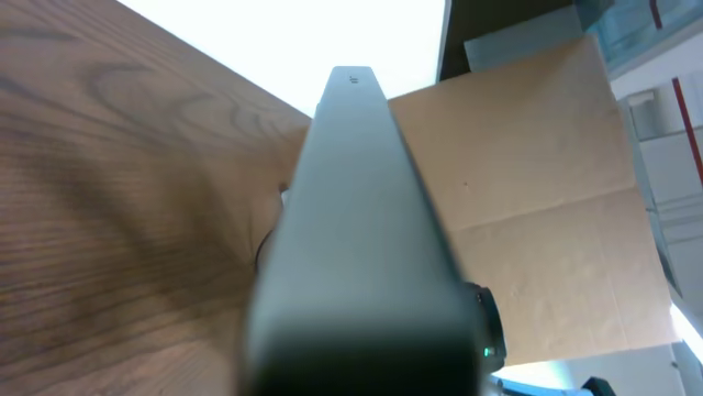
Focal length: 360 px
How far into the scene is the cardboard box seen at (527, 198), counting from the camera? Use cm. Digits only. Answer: 95.5
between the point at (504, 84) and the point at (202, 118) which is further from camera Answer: point at (504, 84)
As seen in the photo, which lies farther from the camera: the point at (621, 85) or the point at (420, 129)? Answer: point at (621, 85)
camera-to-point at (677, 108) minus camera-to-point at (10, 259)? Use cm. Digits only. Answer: 250.5
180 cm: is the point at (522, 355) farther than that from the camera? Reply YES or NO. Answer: NO.
